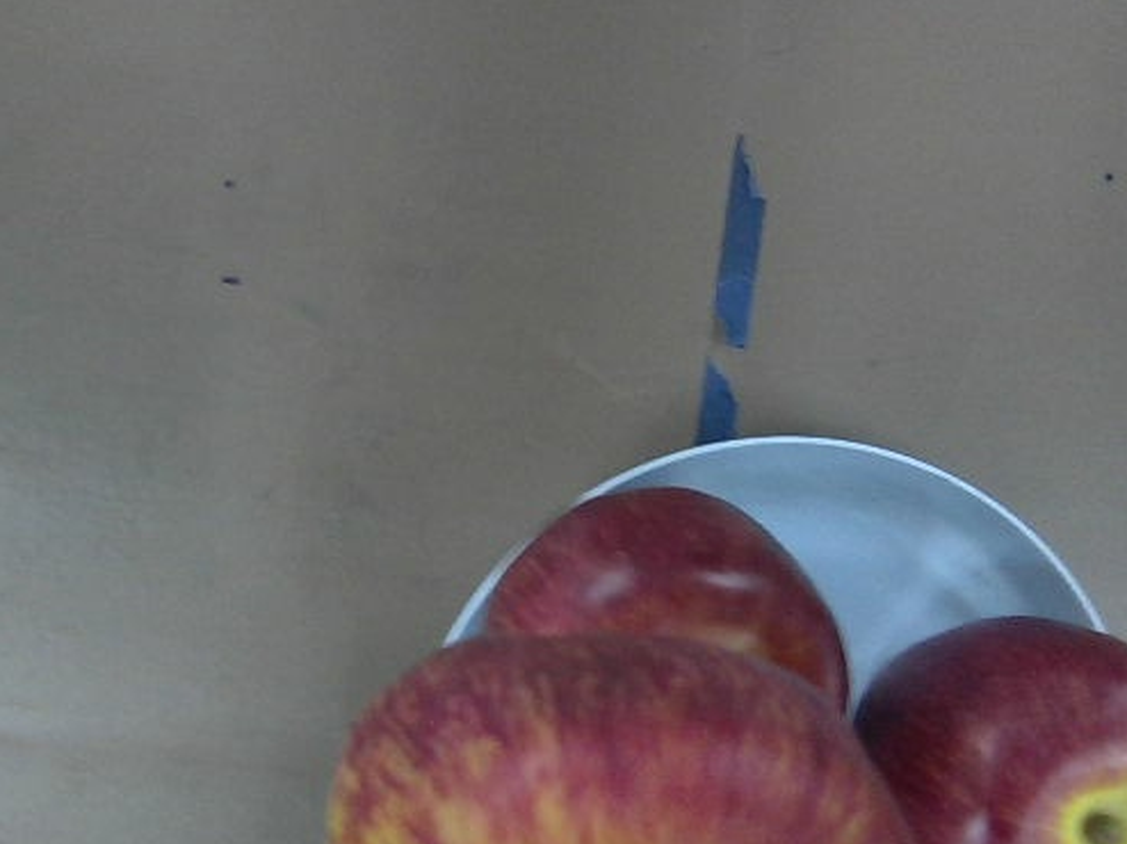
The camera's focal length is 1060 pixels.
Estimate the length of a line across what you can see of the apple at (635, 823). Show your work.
True size ~ 5.8 cm
Edge pixels: (329, 823), (902, 823)
Size in the image = 902 - 329 = 573 px
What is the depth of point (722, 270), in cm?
26.6
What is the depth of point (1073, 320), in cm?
27.0
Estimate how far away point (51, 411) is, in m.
0.262
